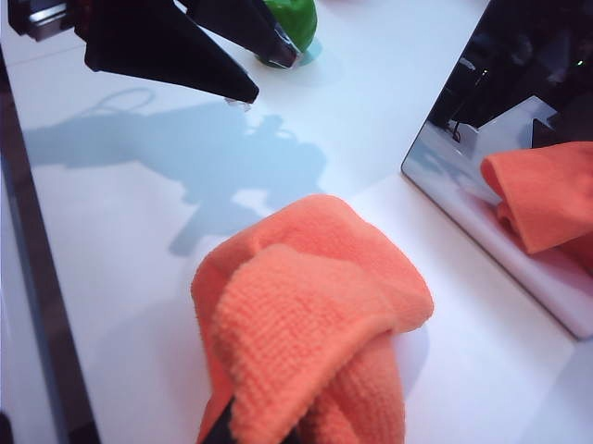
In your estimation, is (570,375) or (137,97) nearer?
(570,375)

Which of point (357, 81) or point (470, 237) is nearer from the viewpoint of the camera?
point (470, 237)

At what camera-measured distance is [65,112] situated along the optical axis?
0.444 m

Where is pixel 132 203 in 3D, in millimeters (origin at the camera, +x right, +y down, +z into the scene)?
(-148, -16, 371)

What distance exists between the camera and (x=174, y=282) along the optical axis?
1.063ft

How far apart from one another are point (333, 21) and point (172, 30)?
0.387m

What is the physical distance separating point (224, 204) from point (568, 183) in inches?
10.09

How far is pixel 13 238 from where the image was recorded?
34.9 centimetres

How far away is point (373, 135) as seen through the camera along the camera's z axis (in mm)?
420

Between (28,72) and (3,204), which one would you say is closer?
(3,204)

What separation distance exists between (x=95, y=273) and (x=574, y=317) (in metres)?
0.353

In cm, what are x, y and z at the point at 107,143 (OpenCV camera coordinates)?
(-19.0, -7.6, 41.5)

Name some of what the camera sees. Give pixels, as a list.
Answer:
- mirror (519, 120)

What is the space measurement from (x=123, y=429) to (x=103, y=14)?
0.237 metres

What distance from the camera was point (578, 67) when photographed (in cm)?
23.8

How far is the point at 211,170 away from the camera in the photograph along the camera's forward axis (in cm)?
39.3

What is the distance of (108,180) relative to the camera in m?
0.387

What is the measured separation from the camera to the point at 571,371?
0.282 m
